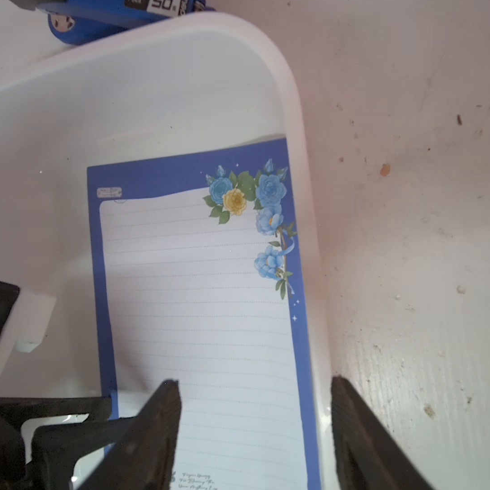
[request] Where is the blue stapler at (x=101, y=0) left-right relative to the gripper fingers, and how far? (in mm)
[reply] 102 left
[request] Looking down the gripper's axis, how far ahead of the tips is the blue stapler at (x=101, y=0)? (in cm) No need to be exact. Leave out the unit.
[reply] 17
